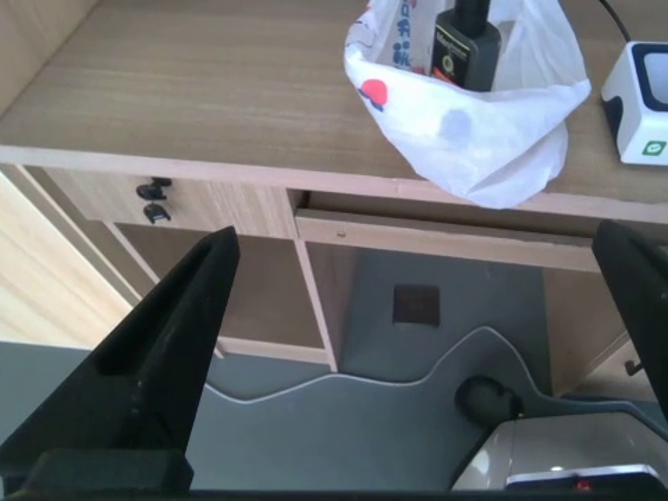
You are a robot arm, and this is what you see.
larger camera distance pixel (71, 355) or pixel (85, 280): Pixel (71, 355).
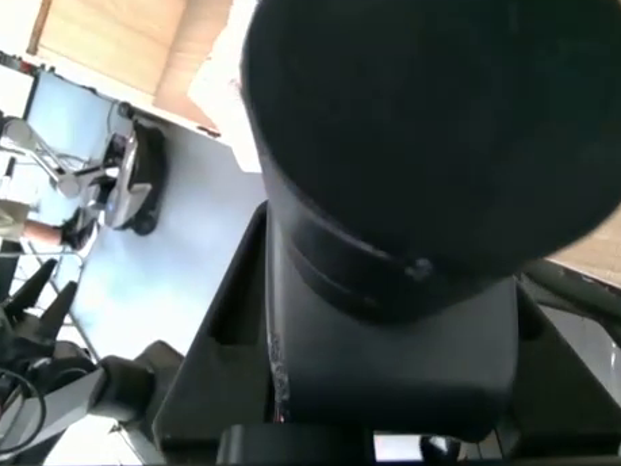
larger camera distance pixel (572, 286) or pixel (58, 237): Pixel (58, 237).
